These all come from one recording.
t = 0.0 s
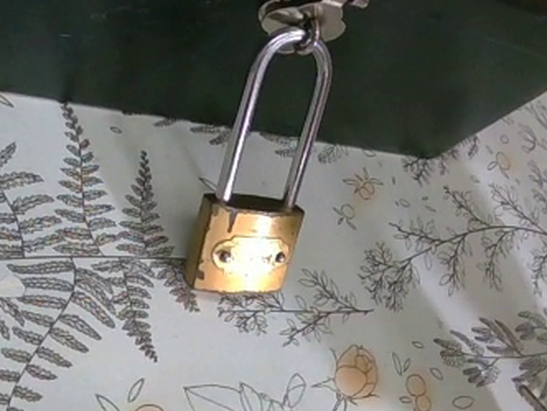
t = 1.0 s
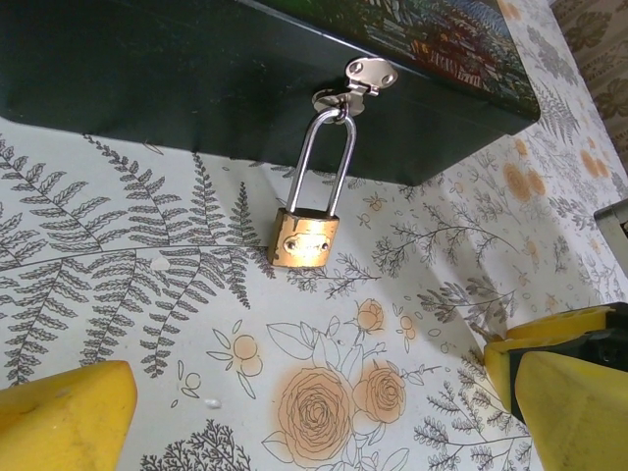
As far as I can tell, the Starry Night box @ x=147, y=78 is 0.13 meters from the camera.
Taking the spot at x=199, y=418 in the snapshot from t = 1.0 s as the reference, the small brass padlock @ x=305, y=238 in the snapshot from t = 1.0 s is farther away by 0.03 meters.
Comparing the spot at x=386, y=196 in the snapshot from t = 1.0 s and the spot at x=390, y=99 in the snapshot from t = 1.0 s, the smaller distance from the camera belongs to the spot at x=390, y=99 in the snapshot from t = 1.0 s.
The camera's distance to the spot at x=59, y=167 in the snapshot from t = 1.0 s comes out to 0.14 meters.
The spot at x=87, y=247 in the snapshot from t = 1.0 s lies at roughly 0.14 meters from the camera.
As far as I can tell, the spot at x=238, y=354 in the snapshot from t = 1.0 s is 0.16 meters from the camera.
